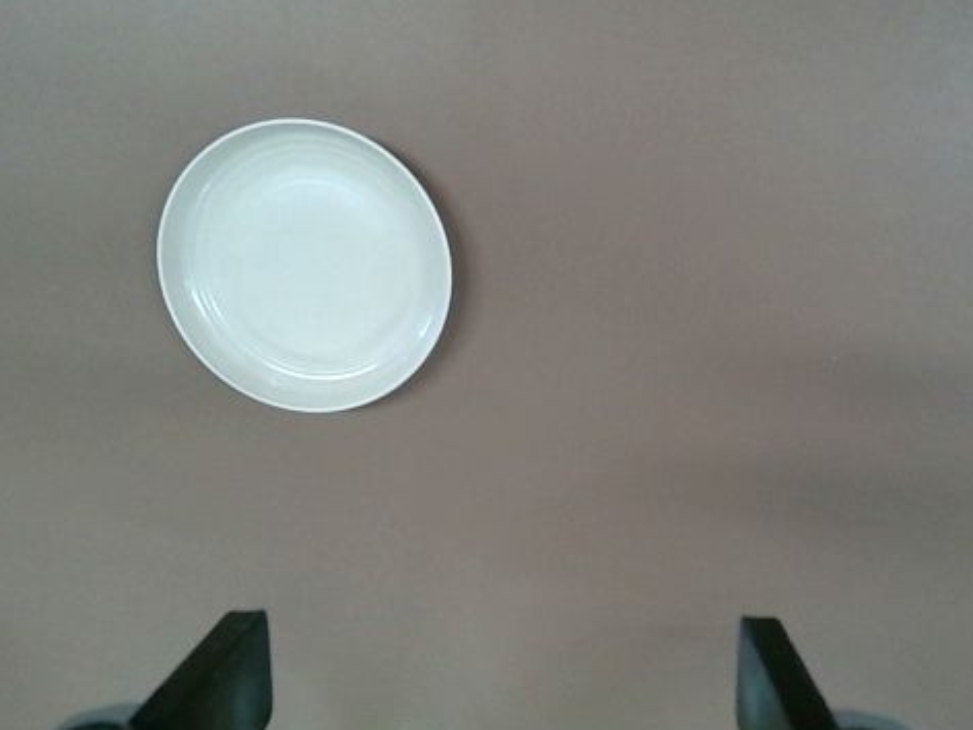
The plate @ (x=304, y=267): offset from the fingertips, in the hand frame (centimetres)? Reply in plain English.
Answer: 16.5 cm left, 6.7 cm up and 40.0 cm forward from the fingertips.
